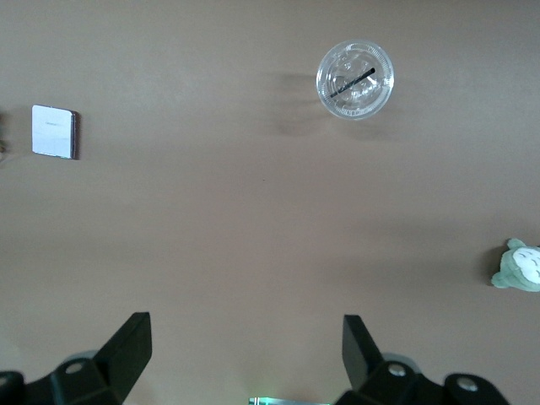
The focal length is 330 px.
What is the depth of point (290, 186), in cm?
59.4
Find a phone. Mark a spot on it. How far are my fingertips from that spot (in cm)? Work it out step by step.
Where the fingertips would meet: at (250, 322), depth ≈ 16.4 cm
Phone: at (55, 132), depth ≈ 57.9 cm
Ahead = object depth - fingertip depth = 57.9 - 16.4 = 41.5 cm
Right of the fingertips ≈ -37.7 cm
Down from the fingertips ≈ -18.8 cm
Total distance = √(ahead² + right² + down²) = √(41.5² + (-37.7)² + (-18.8)²) = 59.1 cm
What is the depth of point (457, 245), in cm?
60.0
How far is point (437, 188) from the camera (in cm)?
58.0
